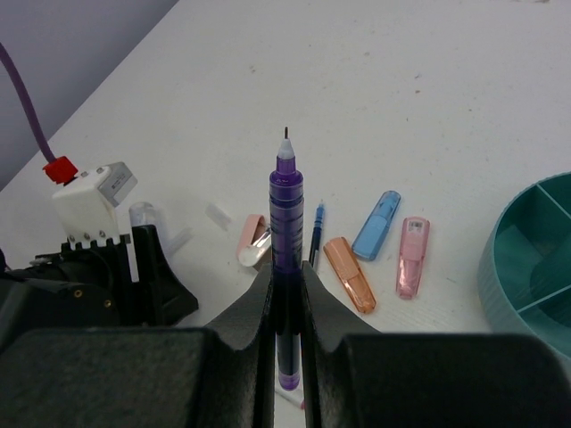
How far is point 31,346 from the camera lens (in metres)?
0.033

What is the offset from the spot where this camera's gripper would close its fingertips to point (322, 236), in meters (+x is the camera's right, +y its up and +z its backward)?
(0.035, -0.002, -0.250)

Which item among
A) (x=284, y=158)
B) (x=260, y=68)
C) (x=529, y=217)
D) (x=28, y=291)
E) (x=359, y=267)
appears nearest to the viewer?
(x=284, y=158)

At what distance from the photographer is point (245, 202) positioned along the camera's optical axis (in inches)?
17.74

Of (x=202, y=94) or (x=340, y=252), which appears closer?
(x=340, y=252)

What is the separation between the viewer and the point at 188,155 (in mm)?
518

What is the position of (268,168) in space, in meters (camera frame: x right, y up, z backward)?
(-0.032, 0.067, -0.466)

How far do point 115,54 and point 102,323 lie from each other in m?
0.680

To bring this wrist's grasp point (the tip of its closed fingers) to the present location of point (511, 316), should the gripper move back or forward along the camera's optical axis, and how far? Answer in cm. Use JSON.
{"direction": "forward", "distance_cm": 8.9}

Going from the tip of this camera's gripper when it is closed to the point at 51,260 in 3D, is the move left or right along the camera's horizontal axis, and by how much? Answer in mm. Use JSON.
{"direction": "left", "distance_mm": 176}

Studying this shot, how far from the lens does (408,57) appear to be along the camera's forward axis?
487 millimetres

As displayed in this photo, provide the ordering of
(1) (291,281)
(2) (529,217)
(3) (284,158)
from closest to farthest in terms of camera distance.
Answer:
(3) (284,158)
(1) (291,281)
(2) (529,217)

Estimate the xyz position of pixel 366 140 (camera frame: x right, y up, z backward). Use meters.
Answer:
(0.093, 0.100, -0.443)

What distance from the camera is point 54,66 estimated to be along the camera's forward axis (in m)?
0.639

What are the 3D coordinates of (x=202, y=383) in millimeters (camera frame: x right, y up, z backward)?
(-10, -18, -39)

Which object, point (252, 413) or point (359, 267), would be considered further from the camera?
point (359, 267)

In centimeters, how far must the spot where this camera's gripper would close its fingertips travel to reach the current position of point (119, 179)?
22.3

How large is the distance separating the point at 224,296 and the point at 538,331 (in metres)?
0.303

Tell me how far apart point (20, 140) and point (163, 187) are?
0.359 meters

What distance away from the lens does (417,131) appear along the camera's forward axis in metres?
0.429

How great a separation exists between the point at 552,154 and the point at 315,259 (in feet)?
0.909

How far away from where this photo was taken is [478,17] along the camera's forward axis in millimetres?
485

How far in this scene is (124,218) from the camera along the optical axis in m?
0.496

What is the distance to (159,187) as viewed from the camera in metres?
0.505

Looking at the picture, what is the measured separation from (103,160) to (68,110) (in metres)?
0.218

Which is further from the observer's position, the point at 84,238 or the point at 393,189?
the point at 393,189

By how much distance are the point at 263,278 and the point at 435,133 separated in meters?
0.368
